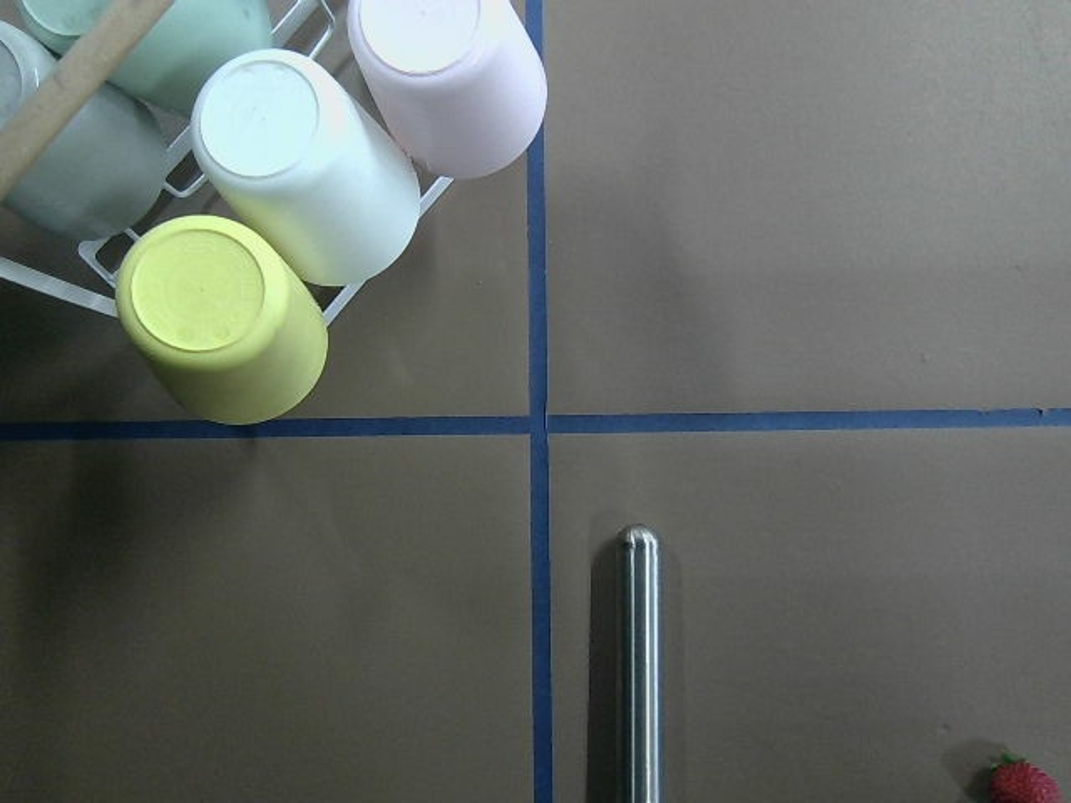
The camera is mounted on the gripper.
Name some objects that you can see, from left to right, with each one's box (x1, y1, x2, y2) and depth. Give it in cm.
- wooden stick: [0, 0, 176, 201]; 26.5 cm
- white cup: [0, 22, 166, 239]; 32.9 cm
- mint green cup: [17, 0, 273, 117]; 32.0 cm
- yellow cup: [115, 216, 328, 423]; 26.7 cm
- white cup: [192, 50, 420, 286]; 27.1 cm
- white cup: [348, 0, 547, 179]; 28.4 cm
- metal rod: [621, 525, 663, 803]; 38.4 cm

